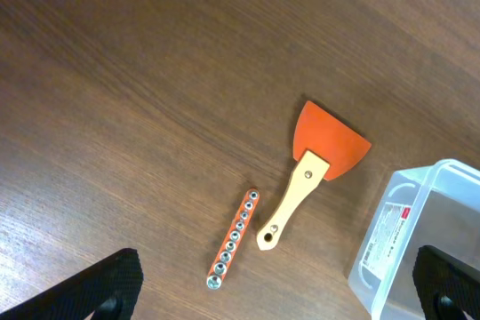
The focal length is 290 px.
How far forward of the tool tip is the white label seen at (x=379, y=258), along the tool axis? Tell me briefly. -> About 159 mm.
How far laterally do the gripper fingers have to travel to be aligned with the white label seen at (x=379, y=258)? Tell me briefly. -> 106 mm to the right.
Is the gripper more to the left than the container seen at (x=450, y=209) is? -> yes
